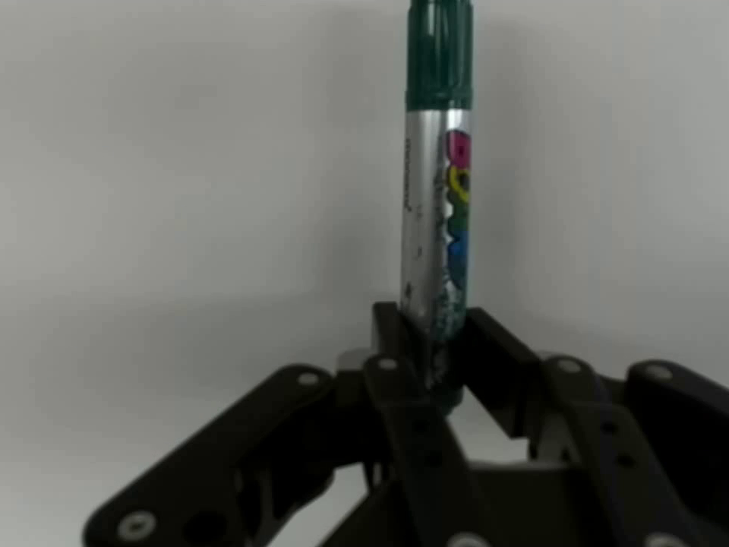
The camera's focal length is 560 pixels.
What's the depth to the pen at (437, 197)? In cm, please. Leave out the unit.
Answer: 15
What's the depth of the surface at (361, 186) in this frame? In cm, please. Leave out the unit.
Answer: 18
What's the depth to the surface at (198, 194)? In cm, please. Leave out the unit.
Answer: 19
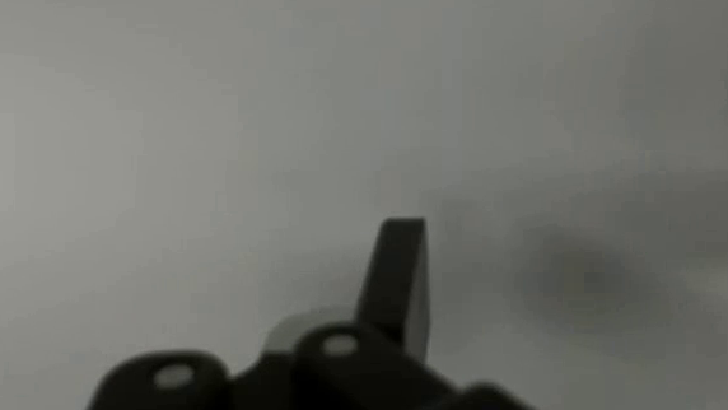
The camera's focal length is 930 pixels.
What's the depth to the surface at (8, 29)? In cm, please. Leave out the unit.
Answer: 20
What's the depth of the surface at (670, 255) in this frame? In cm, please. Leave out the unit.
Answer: 19
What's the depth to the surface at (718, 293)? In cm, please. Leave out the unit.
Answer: 19
